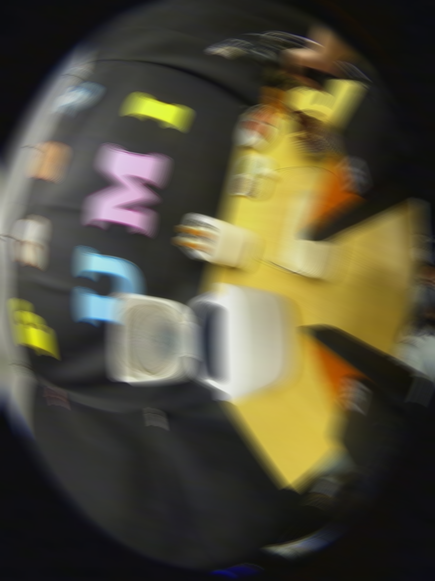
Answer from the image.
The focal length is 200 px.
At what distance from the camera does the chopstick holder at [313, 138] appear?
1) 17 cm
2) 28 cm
2)
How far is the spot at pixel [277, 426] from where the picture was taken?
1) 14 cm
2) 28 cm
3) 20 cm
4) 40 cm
4)
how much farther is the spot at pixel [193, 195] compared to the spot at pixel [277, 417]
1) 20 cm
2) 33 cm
2)
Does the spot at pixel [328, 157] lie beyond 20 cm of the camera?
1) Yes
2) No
1)
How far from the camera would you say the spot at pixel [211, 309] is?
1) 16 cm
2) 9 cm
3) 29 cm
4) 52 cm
4)
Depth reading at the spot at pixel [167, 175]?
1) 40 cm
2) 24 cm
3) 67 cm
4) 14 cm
3)
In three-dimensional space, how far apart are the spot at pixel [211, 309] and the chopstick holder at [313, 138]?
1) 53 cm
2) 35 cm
1)
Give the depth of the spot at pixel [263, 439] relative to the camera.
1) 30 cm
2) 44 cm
2)
